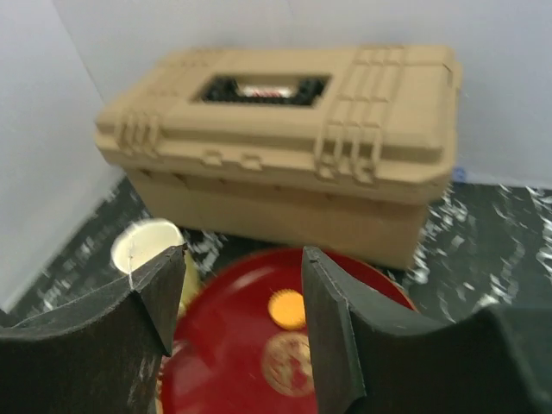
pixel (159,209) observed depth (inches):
22.9
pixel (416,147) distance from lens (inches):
13.6
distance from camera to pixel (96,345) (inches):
2.6
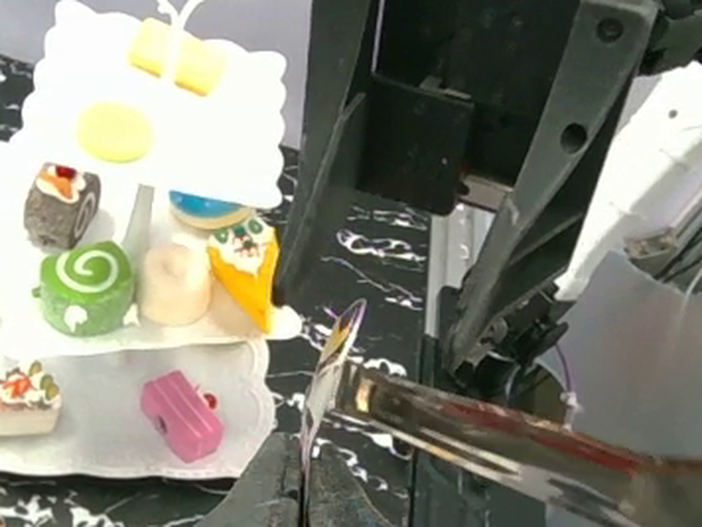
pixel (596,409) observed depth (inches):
32.6
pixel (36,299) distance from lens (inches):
20.8
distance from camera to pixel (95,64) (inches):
20.2
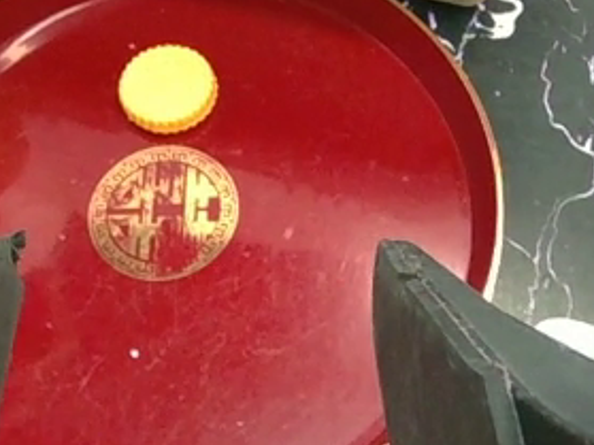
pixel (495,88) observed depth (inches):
17.9
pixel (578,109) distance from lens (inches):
17.6
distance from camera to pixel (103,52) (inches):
18.6
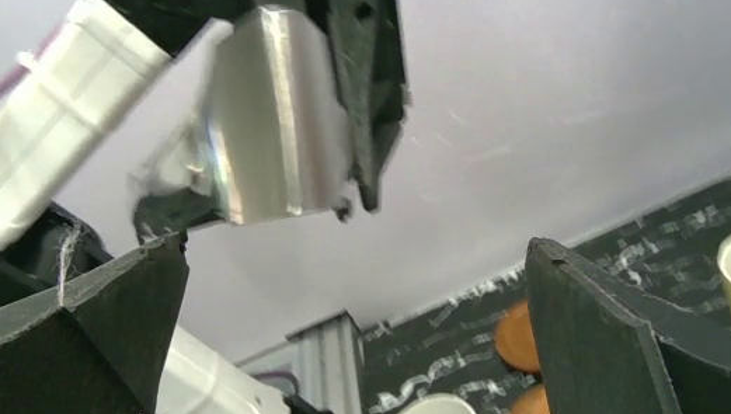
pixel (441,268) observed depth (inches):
33.1
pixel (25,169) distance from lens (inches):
14.5
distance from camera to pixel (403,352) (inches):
30.0
